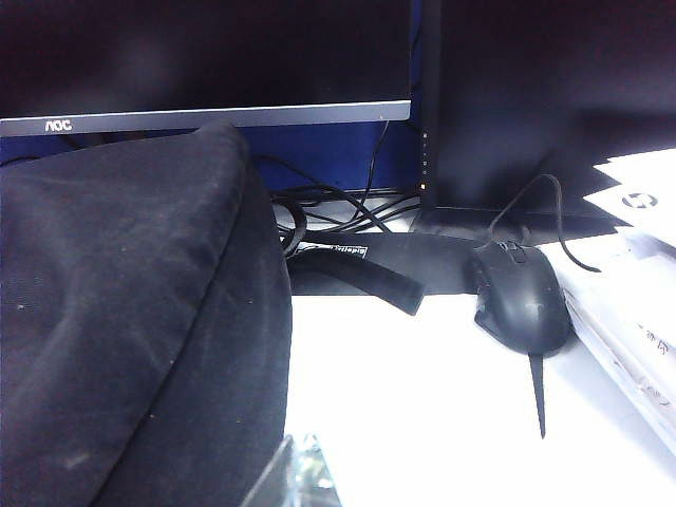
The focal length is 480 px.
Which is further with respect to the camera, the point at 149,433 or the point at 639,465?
the point at 639,465

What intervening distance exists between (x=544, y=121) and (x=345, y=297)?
231mm

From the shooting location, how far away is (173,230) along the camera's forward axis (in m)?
0.19

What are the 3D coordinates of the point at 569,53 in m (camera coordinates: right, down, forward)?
(0.181, -0.160, 0.388)

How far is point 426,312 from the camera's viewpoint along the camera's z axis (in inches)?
15.59

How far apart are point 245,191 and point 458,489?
20.2 cm

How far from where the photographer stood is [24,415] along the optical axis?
116 mm

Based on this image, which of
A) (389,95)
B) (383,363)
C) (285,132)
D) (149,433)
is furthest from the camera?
(285,132)

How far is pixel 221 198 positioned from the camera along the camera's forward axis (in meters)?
0.23

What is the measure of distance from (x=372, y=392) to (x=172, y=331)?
19.8cm

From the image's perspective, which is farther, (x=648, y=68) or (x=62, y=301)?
(x=648, y=68)

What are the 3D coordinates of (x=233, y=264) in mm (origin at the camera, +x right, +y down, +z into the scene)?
(-50, 6, 219)

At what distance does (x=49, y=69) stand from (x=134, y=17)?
9.2cm

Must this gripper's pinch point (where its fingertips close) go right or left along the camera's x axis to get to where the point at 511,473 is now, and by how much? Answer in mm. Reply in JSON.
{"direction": "right", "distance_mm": 102}

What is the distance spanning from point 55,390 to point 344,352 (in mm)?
253

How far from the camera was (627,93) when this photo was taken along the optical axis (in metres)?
0.40

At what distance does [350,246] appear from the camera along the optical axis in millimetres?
486

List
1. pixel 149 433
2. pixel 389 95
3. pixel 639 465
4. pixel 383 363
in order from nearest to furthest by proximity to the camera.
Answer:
pixel 149 433, pixel 639 465, pixel 383 363, pixel 389 95

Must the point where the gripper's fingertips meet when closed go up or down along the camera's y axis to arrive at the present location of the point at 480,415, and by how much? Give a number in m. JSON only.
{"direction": "down", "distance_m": 0.066}

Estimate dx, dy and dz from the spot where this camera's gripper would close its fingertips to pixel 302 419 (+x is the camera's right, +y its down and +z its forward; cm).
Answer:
(-1.8, 7.1, 21.5)

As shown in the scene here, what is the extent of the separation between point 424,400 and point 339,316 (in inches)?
4.30

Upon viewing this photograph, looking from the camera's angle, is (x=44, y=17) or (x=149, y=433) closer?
(x=149, y=433)

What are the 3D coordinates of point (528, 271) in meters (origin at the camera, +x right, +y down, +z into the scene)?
(0.137, 0.015, 0.358)

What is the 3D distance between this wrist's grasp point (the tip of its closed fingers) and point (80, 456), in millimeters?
59

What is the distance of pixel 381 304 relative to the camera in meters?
0.41

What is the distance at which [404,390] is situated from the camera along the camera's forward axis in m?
0.33

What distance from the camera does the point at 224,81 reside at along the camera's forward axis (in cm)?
41.9
